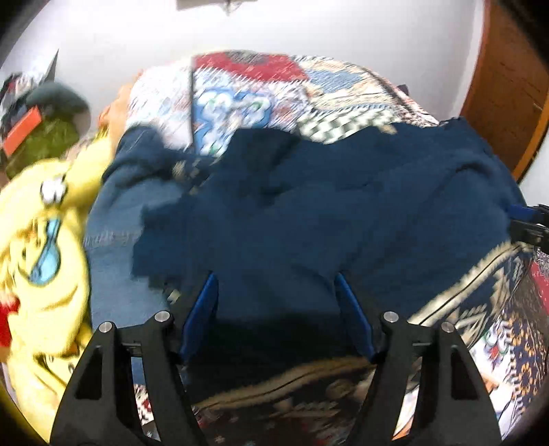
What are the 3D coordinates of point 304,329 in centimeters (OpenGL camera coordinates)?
(1.9, -6.9, -12.1)

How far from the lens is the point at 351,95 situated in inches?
12.40

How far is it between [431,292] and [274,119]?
0.320 meters

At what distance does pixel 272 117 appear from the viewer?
1.031ft

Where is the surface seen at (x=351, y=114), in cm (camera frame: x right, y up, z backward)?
(12.0, 16.9, -28.1)

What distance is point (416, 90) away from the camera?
1.075 metres

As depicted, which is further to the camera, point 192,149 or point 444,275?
point 192,149

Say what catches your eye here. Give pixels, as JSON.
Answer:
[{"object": "yellow cartoon-print cloth", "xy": [41, 247]}, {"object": "large dark blue garment", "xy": [326, 213]}, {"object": "wooden door", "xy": [511, 86]}]

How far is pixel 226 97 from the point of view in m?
0.273

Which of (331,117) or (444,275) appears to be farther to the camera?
(331,117)

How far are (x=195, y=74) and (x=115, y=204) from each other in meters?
0.251

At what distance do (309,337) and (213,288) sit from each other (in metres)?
0.071

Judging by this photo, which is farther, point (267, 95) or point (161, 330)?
point (267, 95)

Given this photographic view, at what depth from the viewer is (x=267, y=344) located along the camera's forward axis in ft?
0.391

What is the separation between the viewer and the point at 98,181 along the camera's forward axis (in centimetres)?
19.0

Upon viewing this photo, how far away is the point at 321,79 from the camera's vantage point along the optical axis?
14.32 inches

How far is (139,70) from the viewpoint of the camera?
2.348 ft

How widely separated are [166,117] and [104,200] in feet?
0.463
